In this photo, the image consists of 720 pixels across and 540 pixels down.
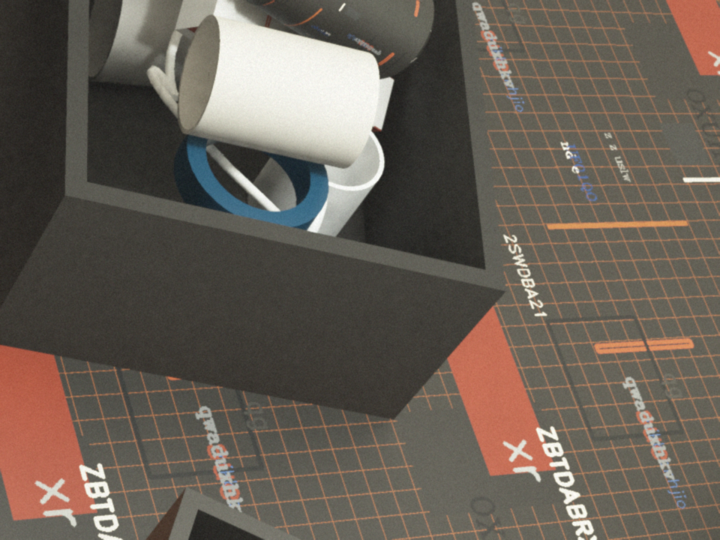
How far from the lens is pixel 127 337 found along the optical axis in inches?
58.04

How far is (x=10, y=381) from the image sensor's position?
1.460 metres

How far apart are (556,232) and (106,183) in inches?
14.77

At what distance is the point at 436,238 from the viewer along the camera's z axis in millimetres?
1541

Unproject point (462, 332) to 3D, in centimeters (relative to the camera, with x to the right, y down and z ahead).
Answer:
(6.8, 4.2, 149.3)

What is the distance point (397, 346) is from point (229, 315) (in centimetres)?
12.0

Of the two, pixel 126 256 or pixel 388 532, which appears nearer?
pixel 126 256

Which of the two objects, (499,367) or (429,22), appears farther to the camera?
(499,367)

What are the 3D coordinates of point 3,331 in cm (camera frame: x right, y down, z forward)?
(-23.2, 4.0, 146.0)

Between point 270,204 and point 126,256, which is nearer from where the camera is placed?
point 126,256

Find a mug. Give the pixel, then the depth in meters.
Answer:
(277, 92), 1.437 meters

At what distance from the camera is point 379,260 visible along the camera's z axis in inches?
56.01

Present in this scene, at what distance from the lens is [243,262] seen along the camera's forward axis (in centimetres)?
141.2

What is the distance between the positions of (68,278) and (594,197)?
0.535 metres

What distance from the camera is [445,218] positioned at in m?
1.534

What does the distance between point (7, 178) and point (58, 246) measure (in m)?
0.124

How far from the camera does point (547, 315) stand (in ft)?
5.577

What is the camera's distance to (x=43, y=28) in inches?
58.30
